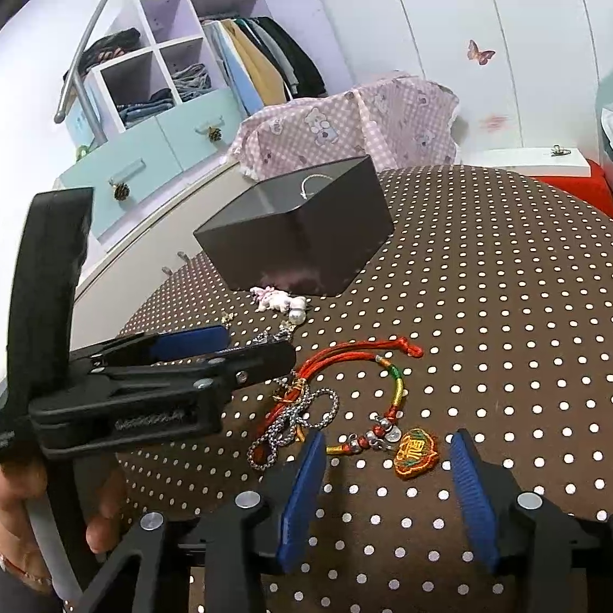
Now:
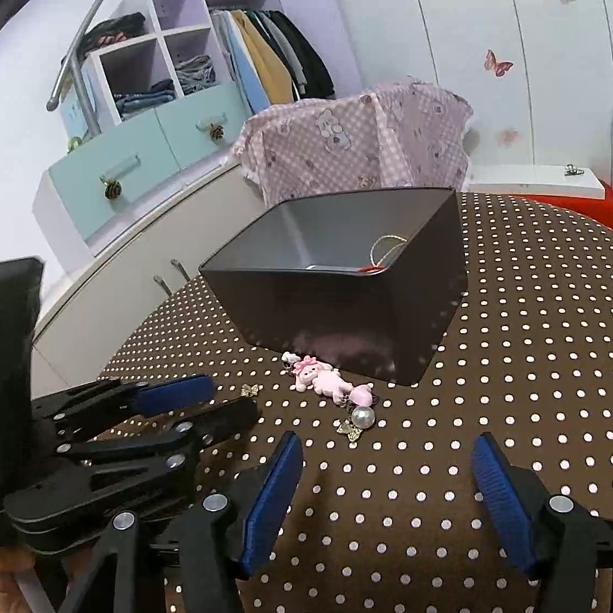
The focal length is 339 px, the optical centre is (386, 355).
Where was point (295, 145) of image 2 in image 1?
[288, 142]
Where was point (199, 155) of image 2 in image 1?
[200, 157]
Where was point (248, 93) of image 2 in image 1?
[242, 97]
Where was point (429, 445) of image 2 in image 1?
[341, 331]
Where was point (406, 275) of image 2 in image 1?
[319, 212]
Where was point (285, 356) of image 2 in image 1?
[254, 290]
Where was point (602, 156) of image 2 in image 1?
[589, 136]
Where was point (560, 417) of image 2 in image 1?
[443, 305]
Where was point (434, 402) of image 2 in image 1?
[351, 305]
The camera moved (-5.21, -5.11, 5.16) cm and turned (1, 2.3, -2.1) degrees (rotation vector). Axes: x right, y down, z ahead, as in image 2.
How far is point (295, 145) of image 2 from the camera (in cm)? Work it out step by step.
In image 1: (288, 142)
Lens distortion: too large to triangulate
Depth by eye: about 82.0 cm
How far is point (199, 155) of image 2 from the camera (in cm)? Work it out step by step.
In image 1: (200, 157)
Lens distortion: too large to triangulate
Depth by eye: about 78.3 cm
